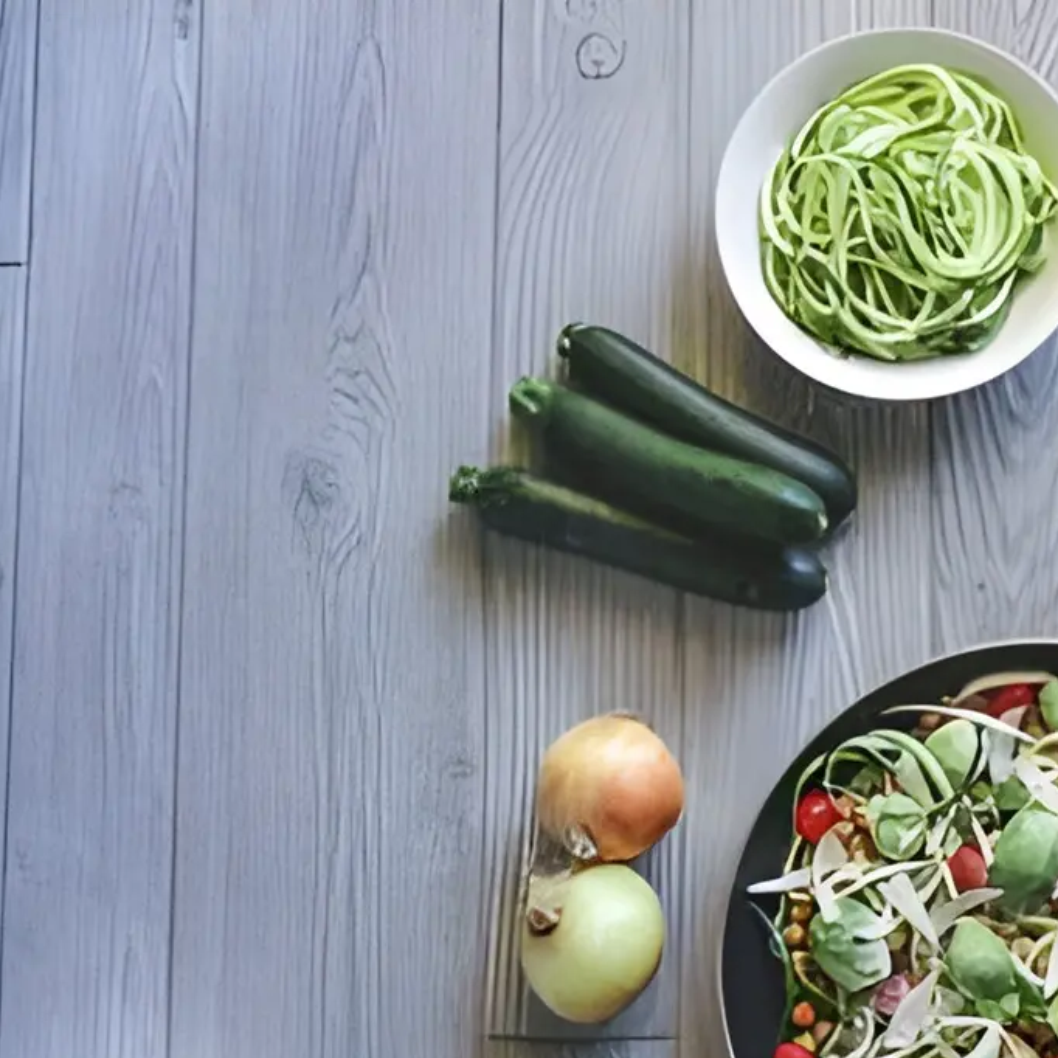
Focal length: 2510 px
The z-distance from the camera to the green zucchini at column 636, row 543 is 117.1 centimetres.
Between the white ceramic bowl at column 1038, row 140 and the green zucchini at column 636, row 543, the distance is 26.2 centimetres.
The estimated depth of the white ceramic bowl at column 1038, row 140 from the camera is 114.9 centimetres.
